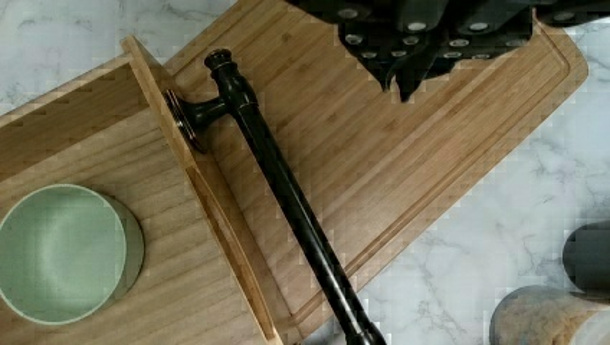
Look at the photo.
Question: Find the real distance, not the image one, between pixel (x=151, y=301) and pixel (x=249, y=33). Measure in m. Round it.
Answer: 0.28 m.

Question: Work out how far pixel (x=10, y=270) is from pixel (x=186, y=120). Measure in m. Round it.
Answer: 0.20 m.

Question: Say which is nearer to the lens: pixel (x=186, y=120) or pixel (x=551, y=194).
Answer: Pixel (x=186, y=120).

